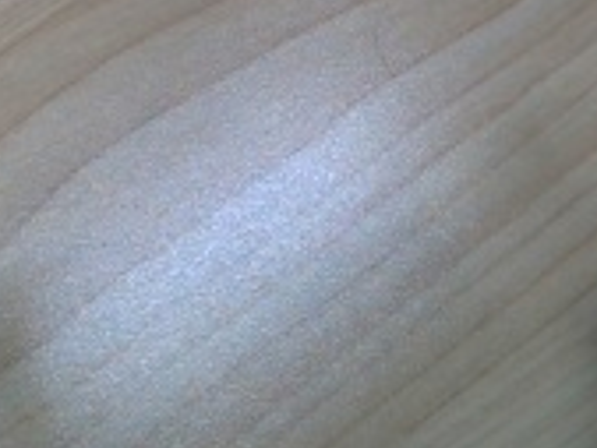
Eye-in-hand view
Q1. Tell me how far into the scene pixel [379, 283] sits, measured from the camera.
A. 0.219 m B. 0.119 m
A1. B

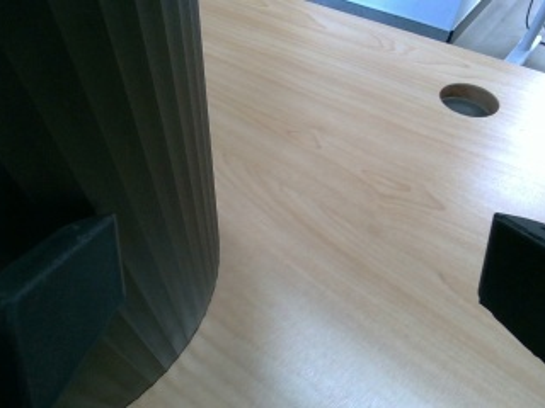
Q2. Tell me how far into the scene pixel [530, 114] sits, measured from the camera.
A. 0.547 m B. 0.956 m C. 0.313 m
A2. C

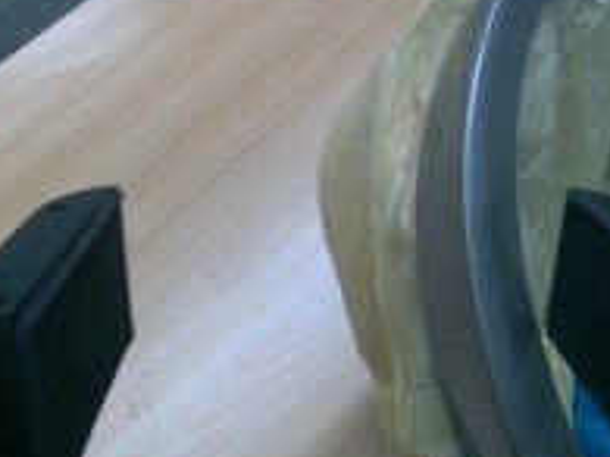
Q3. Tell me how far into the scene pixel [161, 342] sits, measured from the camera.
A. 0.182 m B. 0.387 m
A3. B

